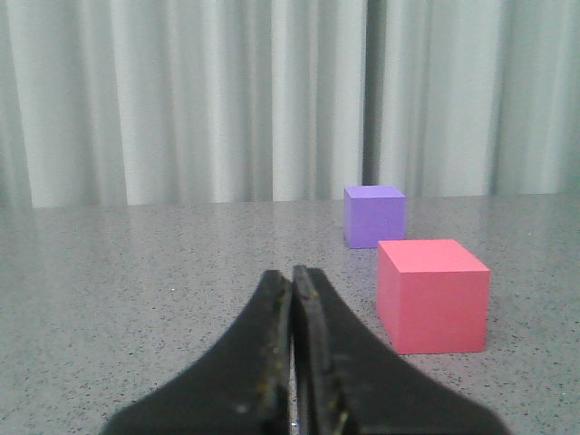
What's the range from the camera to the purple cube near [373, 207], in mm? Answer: 492 millimeters
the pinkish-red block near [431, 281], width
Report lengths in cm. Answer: 8.2 centimeters
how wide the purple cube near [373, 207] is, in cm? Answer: 6.9 centimeters
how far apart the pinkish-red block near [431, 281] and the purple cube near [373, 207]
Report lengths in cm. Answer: 20.4 centimeters
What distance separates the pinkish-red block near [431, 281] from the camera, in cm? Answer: 29.2 centimeters
